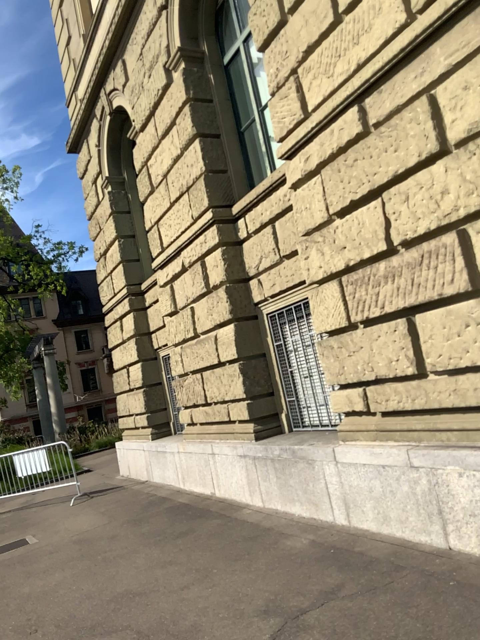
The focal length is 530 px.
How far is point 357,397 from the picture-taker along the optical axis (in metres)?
4.70

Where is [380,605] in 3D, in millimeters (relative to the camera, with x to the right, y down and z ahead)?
(846, 1748, 3170)

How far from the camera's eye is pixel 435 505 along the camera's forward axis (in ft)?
12.5

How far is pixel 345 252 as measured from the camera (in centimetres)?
468

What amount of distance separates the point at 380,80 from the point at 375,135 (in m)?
0.44

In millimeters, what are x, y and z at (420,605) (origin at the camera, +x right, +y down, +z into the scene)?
(1060, 1707, 3096)

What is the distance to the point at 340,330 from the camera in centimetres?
482

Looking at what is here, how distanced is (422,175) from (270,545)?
10.9ft

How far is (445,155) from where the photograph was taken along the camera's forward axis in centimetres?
369

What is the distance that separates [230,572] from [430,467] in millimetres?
1815

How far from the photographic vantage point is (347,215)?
4.62 meters

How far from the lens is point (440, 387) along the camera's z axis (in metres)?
3.92

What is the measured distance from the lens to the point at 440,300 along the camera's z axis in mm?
3809

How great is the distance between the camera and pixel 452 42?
3568mm

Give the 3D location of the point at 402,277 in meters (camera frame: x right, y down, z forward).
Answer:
(1.27, -0.28, 4.10)
